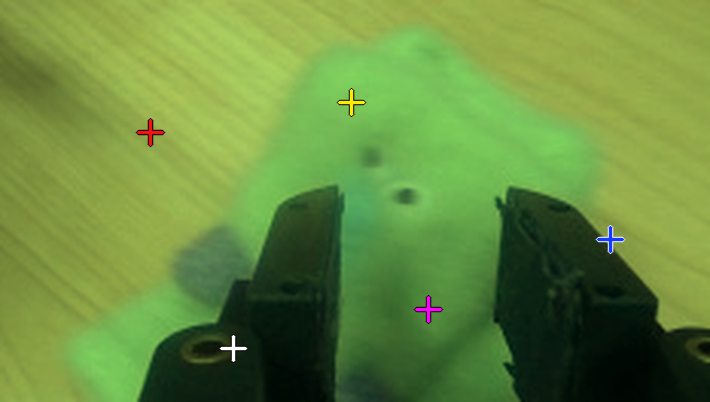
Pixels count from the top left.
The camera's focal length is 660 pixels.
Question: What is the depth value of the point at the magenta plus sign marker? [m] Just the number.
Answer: 0.102

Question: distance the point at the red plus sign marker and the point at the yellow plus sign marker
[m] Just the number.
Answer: 0.094

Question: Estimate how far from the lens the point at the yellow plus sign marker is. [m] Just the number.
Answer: 0.125

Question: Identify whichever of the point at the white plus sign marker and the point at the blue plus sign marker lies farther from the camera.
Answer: point at the blue plus sign marker

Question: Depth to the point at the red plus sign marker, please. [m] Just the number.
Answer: 0.197

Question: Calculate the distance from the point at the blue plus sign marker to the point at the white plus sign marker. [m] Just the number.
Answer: 0.138

